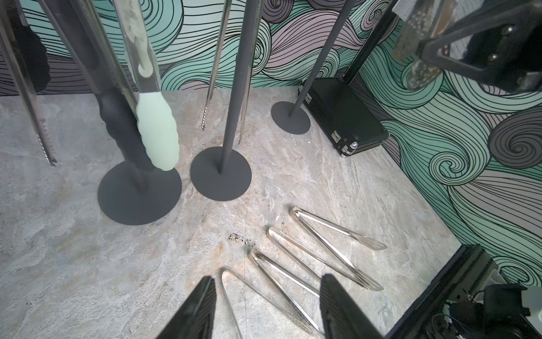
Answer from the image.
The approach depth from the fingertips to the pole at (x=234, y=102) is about 24.1 cm.
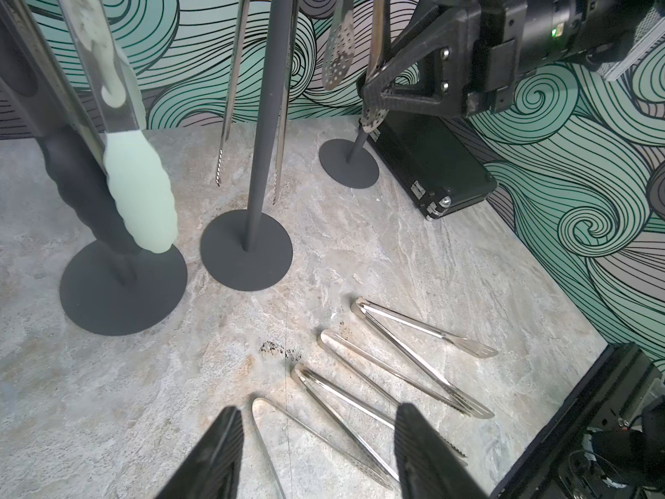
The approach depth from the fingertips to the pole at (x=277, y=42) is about 18.7 cm.
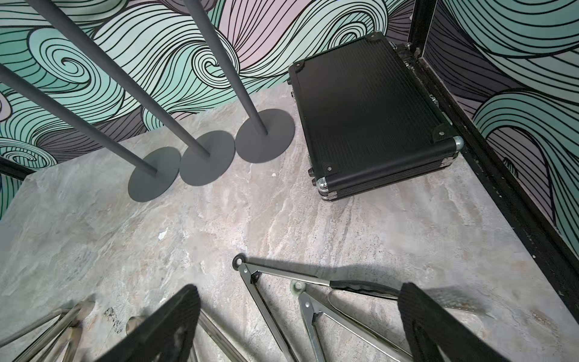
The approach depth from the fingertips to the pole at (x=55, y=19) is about 21.4 cm.
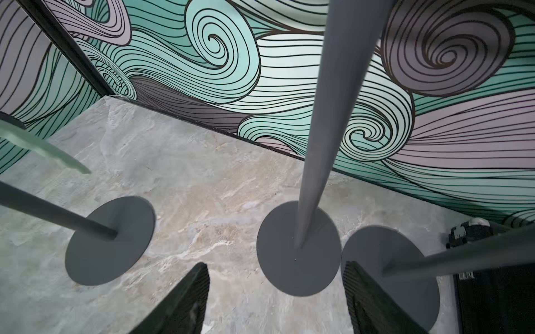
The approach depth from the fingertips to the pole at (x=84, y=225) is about 14.6 cm.
